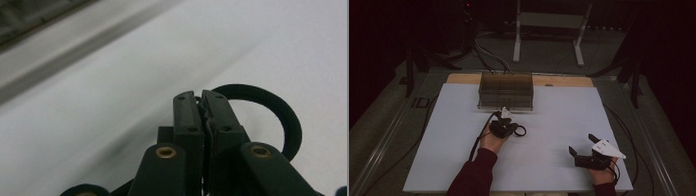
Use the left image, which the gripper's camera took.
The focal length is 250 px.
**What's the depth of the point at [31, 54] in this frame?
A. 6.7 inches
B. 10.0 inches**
A

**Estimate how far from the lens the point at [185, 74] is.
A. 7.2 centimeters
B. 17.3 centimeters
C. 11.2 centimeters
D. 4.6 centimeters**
B

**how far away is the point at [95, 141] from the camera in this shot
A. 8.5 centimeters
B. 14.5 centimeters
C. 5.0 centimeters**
B

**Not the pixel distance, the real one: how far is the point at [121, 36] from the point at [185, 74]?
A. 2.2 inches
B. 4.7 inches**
A

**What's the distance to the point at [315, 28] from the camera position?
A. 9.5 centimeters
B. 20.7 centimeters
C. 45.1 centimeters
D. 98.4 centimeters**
B

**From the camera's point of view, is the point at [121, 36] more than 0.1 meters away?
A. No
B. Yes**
B

